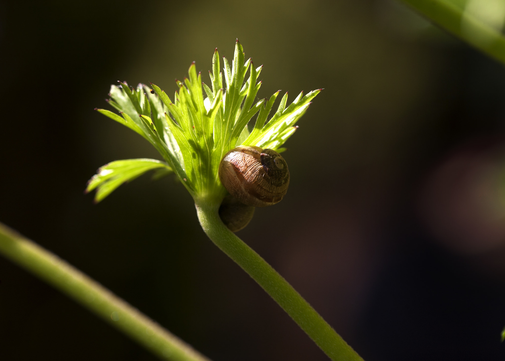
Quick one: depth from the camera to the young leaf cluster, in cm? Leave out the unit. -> 8.1
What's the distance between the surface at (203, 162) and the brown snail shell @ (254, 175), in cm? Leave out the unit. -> 1.0
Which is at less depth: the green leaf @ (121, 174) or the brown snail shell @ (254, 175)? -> brown snail shell
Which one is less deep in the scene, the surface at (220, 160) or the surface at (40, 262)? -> surface at (220, 160)
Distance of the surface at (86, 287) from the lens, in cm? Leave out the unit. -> 10.2
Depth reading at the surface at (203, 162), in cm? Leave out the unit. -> 8.4
